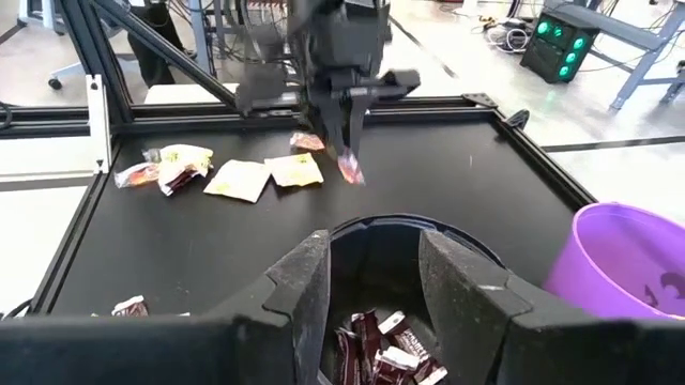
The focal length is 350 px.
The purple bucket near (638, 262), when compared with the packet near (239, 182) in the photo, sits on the right.
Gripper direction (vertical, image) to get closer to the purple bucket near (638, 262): down.
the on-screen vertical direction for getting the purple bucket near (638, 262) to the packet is up
